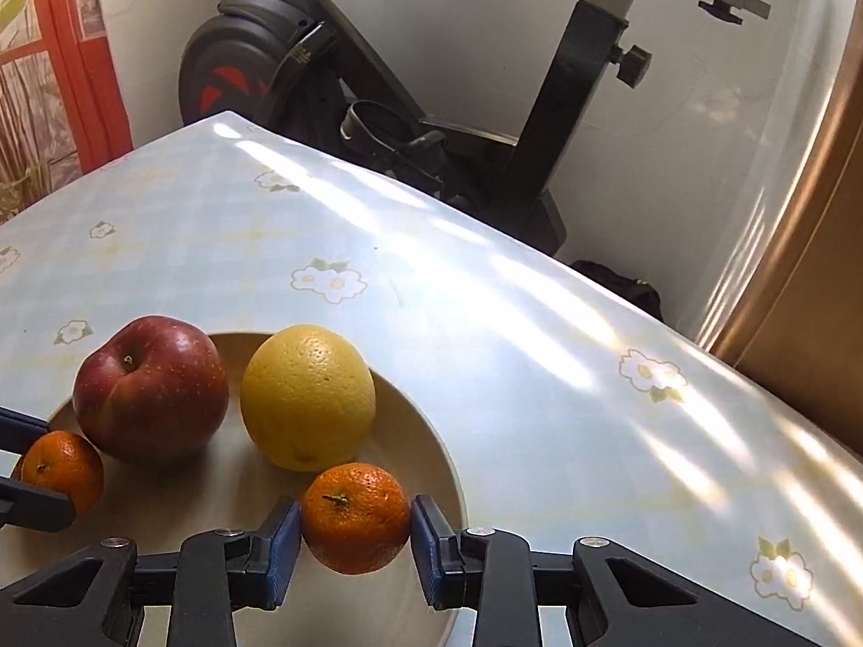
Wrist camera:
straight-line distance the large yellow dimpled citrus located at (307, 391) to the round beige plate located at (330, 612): 8.5 centimetres
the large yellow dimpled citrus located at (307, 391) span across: 5.4 centimetres
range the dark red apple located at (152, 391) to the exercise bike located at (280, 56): 79.5 centimetres
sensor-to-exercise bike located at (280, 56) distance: 74.9 centimetres
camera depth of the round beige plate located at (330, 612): 18.6 centimetres
